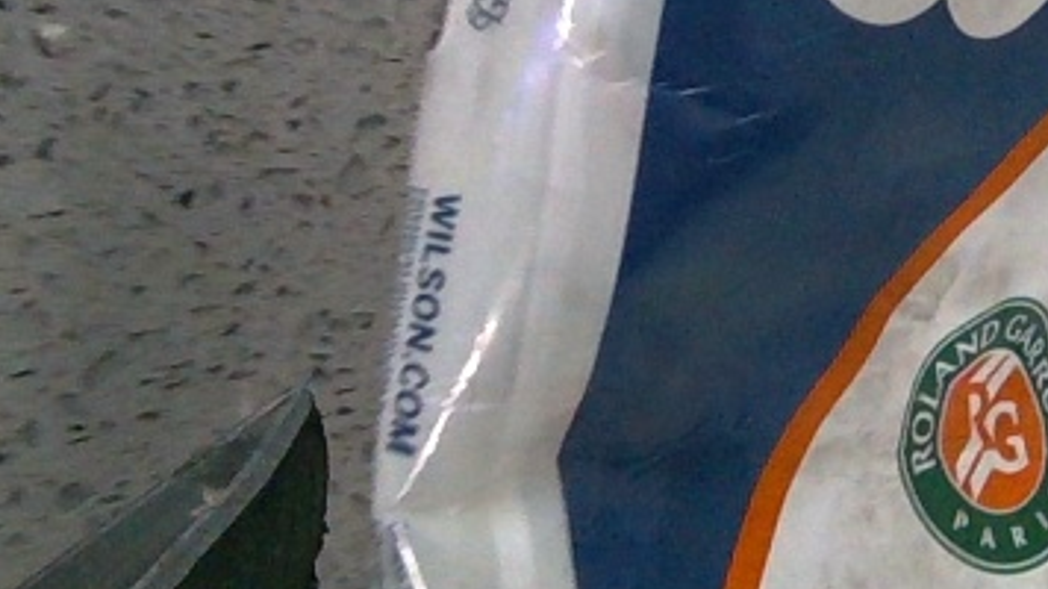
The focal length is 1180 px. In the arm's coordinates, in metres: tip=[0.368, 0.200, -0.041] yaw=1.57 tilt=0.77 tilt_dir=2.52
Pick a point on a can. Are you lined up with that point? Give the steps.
Can: pixel (755, 478)
Going straight down, the gripper lands at: (794, 430)
Gap right in the picture ≈ -0.004 m
Gap up in the picture ≈ -0.004 m
Picture right, in the arm's axes = (cos(yaw), sin(yaw)) = (cos(1.57), sin(1.57)) = (0.001, 1.000)
Picture up, in the arm's axes = (-sin(yaw), cos(yaw)) = (-1.000, 0.001)
Move = gap right * picture right + gap up * picture up = -0.004 * (0.001, 1.000) + (-0.004) * (-1.000, 0.001) = (0.004, -0.004) m
New position = tip + move = (0.368, 0.200) + (0.004, -0.004) = (0.372, 0.196) m
Distance to move = sqrt(0.004^2 + (-0.004)^2) = 0.006 m
Lined up (within 0.02 m)? 0.006 < 0.02, so yes
